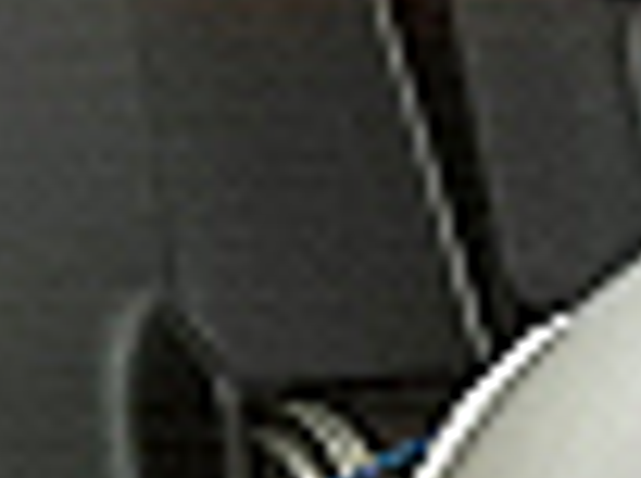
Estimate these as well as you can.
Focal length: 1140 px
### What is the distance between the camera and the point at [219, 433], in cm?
43.8

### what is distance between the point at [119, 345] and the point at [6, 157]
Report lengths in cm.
9.4

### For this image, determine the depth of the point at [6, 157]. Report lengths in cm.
47.7

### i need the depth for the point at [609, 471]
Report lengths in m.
0.143

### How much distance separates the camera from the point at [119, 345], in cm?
47.0

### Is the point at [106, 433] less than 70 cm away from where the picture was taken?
yes

